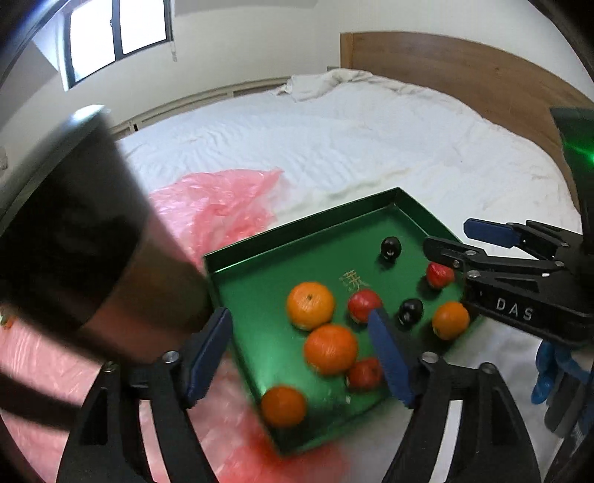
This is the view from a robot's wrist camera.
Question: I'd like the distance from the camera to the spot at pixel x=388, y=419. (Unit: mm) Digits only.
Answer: 143

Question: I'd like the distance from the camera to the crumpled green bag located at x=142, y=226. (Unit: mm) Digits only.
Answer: Crumpled green bag not found.

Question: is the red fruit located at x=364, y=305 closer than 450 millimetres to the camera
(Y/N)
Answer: Y.

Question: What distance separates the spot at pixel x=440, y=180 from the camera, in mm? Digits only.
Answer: 376

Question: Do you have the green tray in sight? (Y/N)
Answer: Y.

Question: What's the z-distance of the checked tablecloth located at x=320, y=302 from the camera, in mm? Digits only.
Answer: No checked tablecloth in view.

